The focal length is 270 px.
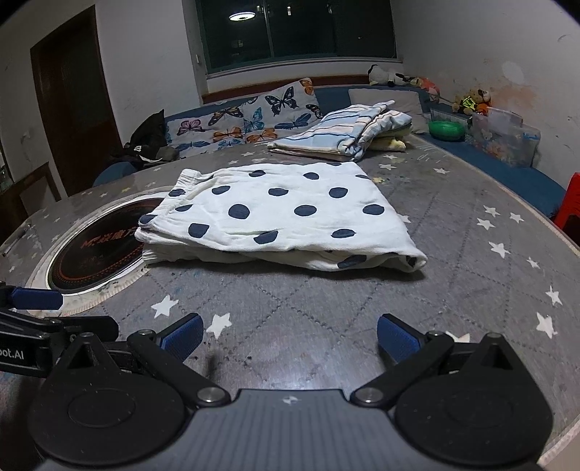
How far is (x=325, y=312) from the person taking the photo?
0.182 metres

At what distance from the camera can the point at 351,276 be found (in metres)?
0.206

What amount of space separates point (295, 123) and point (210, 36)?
4.971ft

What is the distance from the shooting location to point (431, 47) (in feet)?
5.375

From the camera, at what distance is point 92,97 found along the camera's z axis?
1.616 metres

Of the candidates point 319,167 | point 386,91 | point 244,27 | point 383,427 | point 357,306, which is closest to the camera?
point 383,427

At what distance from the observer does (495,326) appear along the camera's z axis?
5.66 inches

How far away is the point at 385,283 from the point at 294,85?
1899 mm

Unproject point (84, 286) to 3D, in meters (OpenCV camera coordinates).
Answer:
(-0.238, 0.041, 0.245)

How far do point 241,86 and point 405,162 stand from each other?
2.136 metres

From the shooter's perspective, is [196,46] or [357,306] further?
[196,46]

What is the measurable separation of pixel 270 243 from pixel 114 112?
238.4 cm

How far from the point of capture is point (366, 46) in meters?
2.174

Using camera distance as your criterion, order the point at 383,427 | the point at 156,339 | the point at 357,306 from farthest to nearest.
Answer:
the point at 357,306
the point at 156,339
the point at 383,427

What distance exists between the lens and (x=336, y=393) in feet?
0.189

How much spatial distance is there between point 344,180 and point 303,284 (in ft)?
0.480

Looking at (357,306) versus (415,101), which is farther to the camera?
(415,101)

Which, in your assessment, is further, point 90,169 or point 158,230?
point 90,169

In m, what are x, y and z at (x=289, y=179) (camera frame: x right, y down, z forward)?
(0.000, -0.080, 0.295)

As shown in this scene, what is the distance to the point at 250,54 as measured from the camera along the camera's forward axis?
2.153 metres

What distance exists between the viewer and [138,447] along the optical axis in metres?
0.034

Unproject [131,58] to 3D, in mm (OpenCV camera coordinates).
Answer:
(-1261, -1540, 1460)

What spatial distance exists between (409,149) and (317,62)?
226.7 centimetres
